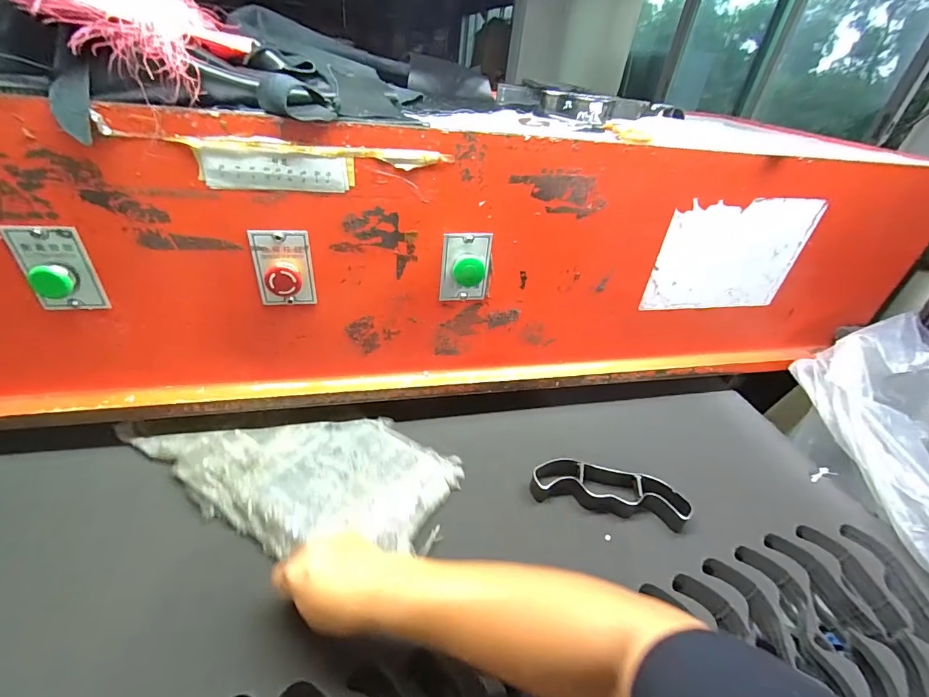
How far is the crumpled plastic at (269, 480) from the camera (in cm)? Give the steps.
Opposite edges: (118, 427), (462, 477)
Physical size ≈ 44.3 cm
Size in pixels = √((462 - 118)² + (477 - 427)²) = 348 px
Focal length ≈ 410 px
Depth = focal length × physical size / size in pixels = 410 × 44.3 / 348 = 52.2 cm
